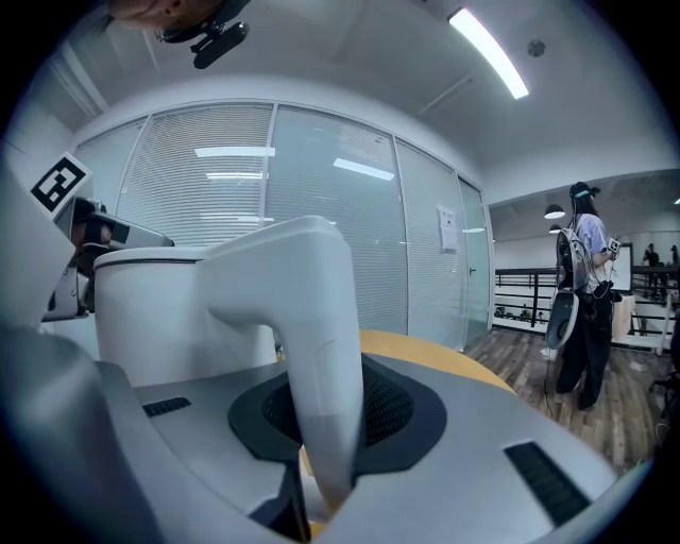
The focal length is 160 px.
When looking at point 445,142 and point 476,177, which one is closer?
point 445,142

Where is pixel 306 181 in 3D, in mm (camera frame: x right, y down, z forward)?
(-228, -592, 948)

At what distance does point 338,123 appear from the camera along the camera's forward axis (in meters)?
1.039

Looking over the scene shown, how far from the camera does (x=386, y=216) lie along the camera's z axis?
3.881 feet

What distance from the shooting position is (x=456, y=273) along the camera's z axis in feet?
5.127

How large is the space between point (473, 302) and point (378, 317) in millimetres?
1567

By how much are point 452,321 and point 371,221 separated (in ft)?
4.686

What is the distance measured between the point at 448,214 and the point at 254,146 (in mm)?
1898

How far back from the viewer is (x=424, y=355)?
50.1cm

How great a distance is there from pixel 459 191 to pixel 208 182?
250.9 cm

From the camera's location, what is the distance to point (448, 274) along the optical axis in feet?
4.925

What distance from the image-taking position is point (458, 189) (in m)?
1.640

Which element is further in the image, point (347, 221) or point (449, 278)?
point (449, 278)

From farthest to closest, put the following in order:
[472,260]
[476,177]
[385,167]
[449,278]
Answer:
[476,177]
[472,260]
[449,278]
[385,167]

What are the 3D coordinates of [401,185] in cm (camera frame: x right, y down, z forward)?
(51.7, -75.7, 125.2)

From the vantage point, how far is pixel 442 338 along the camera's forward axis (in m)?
1.476

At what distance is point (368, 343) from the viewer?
0.644 m

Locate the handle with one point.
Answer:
[319,351]
